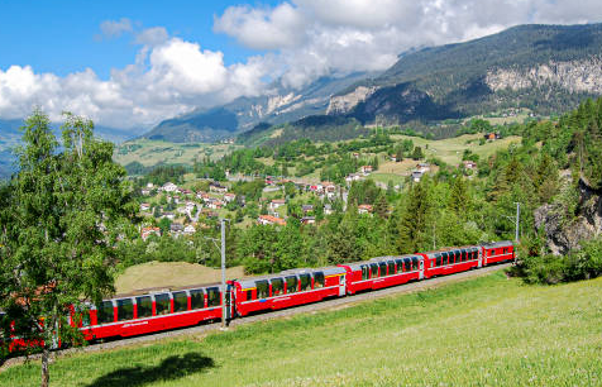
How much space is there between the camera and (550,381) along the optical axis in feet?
24.0

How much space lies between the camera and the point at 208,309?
30880 mm

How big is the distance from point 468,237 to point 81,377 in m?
58.5

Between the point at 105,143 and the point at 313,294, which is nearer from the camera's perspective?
the point at 105,143

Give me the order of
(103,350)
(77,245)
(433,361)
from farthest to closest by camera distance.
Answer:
(103,350) → (77,245) → (433,361)

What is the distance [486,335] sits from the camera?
60.2ft

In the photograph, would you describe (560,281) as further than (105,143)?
Yes

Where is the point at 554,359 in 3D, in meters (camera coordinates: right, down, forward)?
(5.17, 3.38, 9.13)

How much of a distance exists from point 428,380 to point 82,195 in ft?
39.1

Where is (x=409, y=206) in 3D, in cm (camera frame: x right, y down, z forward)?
(1909, 232, 7908)

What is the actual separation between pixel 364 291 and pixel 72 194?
97.0ft

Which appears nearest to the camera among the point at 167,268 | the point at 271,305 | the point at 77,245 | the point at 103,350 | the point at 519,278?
the point at 77,245

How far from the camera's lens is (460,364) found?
34.7 feet

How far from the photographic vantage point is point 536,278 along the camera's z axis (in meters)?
39.2

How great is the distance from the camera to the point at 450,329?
23.1 m

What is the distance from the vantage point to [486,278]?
45.5 metres

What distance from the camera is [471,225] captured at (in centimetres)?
7674

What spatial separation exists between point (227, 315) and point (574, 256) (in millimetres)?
27268

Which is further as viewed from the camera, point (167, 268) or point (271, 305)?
point (167, 268)

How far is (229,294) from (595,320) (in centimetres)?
2206

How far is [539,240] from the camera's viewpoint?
42.4 meters

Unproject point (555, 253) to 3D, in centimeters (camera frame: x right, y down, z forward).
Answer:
(2567, 605, 4461)

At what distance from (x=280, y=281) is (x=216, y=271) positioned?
103 feet
